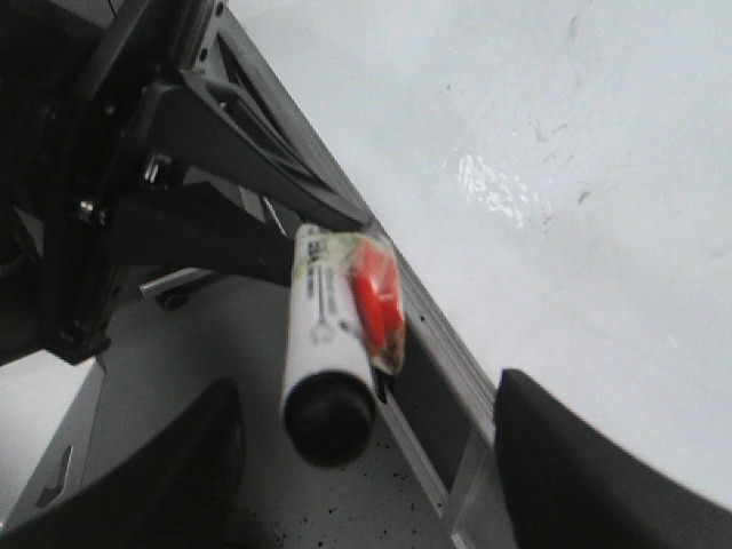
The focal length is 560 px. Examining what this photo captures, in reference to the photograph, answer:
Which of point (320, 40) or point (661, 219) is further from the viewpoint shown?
point (320, 40)

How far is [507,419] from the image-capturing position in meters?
0.104

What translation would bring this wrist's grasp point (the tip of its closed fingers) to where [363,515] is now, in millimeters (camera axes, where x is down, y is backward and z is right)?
(435, -925, -14)

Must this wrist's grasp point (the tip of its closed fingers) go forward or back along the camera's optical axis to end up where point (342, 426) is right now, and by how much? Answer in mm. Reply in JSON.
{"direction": "back", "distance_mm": 28}

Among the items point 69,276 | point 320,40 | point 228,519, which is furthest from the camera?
point 320,40

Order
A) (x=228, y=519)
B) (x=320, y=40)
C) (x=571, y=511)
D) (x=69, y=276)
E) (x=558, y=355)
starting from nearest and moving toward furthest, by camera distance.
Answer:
(x=571, y=511)
(x=228, y=519)
(x=69, y=276)
(x=558, y=355)
(x=320, y=40)

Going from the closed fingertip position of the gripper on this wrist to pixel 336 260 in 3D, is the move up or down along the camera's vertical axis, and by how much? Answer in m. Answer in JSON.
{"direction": "up", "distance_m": 0.032}

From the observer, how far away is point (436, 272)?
0.983ft

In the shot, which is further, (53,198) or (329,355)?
(53,198)

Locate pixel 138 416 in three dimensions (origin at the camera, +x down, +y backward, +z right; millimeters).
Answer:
(345, -1261, -517)

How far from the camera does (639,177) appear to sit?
9.52 inches

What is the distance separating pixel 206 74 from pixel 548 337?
0.180 meters

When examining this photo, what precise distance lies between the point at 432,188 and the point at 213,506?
241mm

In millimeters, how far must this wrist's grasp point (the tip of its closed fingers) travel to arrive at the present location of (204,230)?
83

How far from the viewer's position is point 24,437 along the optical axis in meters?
0.351

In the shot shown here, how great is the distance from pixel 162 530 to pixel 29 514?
0.381m

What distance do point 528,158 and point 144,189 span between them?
18.1 cm

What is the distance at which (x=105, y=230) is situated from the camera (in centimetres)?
17.3

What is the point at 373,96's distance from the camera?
352 mm

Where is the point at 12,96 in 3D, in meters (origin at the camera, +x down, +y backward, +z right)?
(-0.046, -0.155, -0.098)

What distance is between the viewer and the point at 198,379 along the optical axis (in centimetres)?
126.0

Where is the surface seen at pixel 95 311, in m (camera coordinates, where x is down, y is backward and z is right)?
(0.017, -0.197, -0.096)

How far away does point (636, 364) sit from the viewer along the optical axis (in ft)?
0.756

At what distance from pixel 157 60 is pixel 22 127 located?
4.3 cm

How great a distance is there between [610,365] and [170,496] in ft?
0.678

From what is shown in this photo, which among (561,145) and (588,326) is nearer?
(588,326)

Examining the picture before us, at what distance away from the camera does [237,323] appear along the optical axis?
129.6 centimetres
